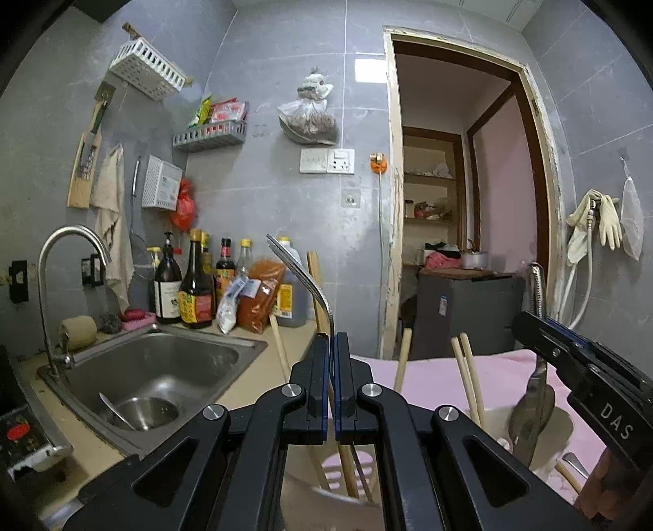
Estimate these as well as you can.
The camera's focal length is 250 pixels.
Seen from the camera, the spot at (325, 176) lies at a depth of 0.740 m.
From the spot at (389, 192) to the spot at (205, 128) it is 0.639 m.
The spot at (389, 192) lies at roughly 0.733 m from the camera.
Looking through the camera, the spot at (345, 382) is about 0.086 m away.
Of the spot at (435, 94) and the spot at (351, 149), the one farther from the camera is the spot at (435, 94).
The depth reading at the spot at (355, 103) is 0.709 m.
